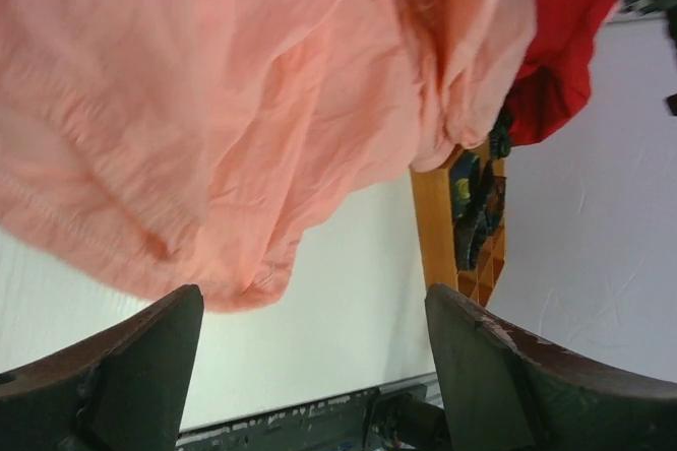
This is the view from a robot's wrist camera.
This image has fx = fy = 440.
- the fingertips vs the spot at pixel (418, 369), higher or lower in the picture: higher
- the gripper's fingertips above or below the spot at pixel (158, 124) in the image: below
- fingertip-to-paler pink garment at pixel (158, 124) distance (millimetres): 129
